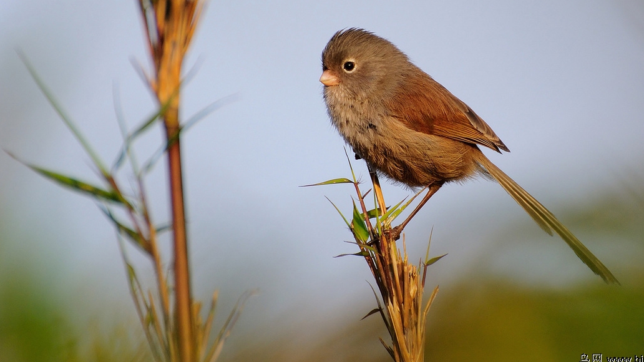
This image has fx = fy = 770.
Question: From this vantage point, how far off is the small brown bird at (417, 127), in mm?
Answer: Around 229 mm.

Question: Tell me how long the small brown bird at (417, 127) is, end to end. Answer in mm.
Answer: Around 115 mm.

